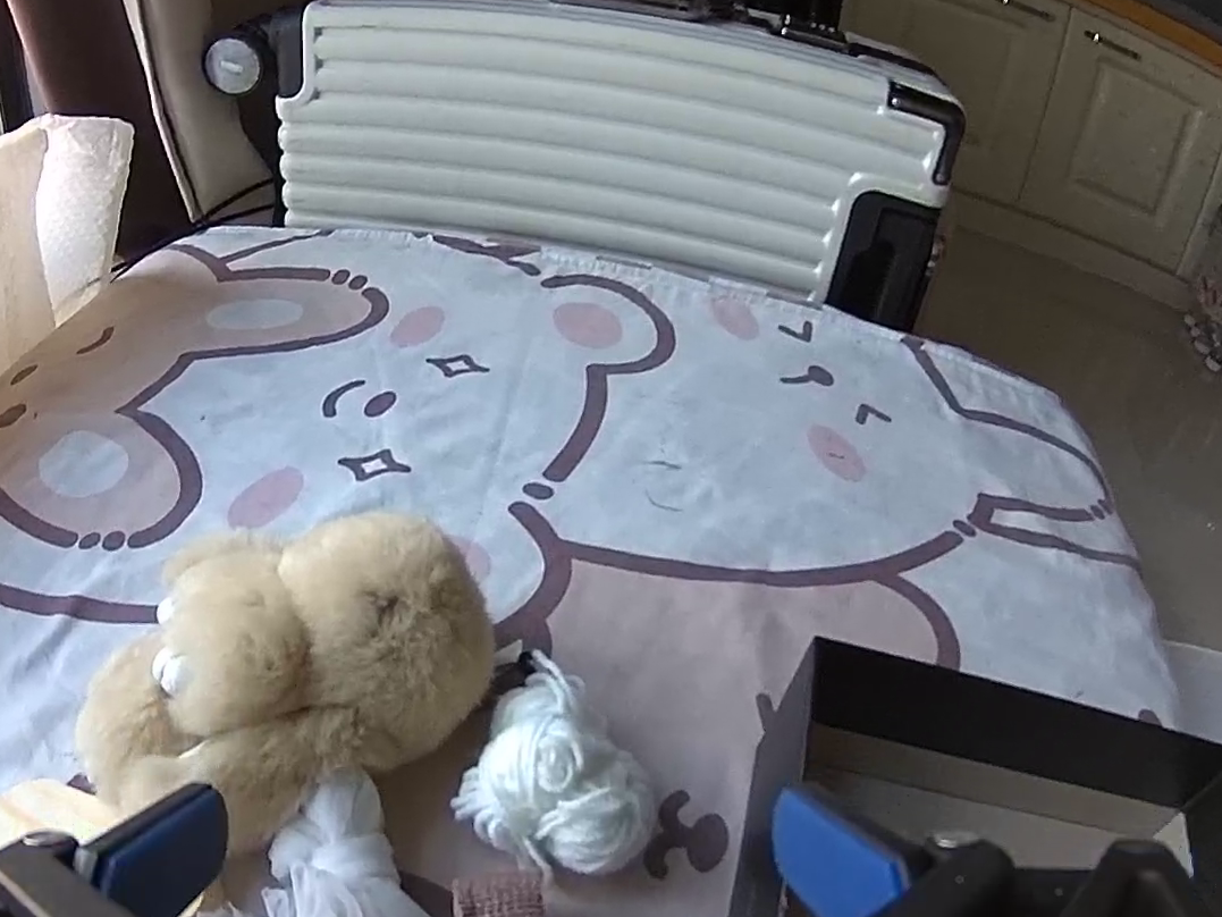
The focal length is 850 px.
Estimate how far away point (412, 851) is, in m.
0.281
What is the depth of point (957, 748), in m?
0.277
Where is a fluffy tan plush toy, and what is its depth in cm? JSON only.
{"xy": [317, 653], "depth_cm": 25.7}
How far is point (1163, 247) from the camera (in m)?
1.064
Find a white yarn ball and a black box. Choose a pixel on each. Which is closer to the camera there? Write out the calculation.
White yarn ball: pixel (549, 790), depth ≈ 25.1 cm
Black box: pixel (921, 749), depth ≈ 28.3 cm
Compare the depths: 25.1 < 28.3
Closer to the camera: white yarn ball
